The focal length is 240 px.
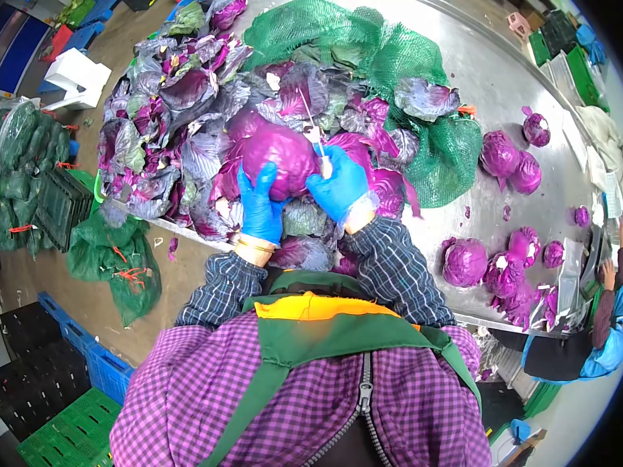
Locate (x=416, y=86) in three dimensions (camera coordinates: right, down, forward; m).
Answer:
(0.263, -0.348, 0.454)

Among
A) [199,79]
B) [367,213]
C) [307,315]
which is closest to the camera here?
[307,315]

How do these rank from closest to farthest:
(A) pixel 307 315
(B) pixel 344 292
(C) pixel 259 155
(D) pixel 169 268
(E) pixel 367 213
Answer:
(A) pixel 307 315 → (E) pixel 367 213 → (C) pixel 259 155 → (B) pixel 344 292 → (D) pixel 169 268

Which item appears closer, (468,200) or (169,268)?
(468,200)

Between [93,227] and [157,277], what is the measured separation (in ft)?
1.80

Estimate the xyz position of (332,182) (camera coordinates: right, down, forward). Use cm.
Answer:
(2.8, -6.6, 30.5)

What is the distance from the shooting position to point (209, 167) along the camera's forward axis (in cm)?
53.5

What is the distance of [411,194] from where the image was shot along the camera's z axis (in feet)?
1.34

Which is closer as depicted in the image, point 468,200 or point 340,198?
point 340,198

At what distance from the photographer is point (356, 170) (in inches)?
12.22

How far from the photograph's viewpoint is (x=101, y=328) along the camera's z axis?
131.9 cm

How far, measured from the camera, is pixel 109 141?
476 mm

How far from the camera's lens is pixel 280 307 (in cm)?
25.1

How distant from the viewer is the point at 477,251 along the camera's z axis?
448 mm

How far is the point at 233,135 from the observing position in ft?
1.51

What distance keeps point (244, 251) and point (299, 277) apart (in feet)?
0.37

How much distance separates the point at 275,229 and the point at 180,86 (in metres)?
0.45

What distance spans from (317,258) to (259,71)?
47.0cm

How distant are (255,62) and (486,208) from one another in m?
0.70

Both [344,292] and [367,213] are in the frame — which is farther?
[344,292]

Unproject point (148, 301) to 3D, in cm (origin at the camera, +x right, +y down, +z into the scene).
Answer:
(-97.6, 42.2, 115.7)

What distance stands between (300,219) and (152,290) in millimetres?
1301

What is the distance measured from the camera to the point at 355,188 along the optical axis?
0.998 ft
